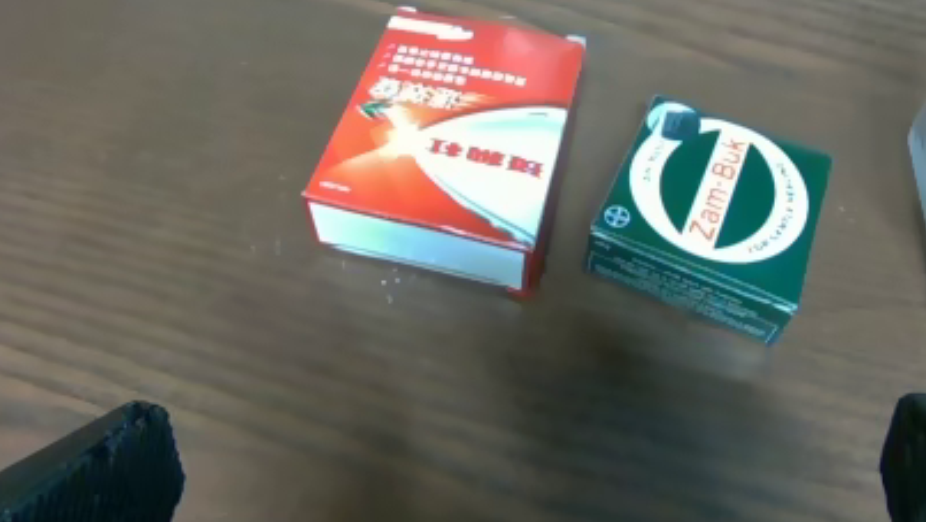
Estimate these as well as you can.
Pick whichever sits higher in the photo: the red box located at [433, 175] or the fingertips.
the red box located at [433, 175]
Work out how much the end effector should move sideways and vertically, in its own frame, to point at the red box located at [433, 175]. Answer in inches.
left 0.9 in, down 1.1 in
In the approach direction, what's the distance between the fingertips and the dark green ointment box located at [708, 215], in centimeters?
~12.7 cm
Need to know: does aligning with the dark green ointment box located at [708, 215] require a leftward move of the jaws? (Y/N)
N
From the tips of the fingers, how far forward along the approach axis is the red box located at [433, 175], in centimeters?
~13.2 cm
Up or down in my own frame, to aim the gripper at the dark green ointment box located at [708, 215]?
down
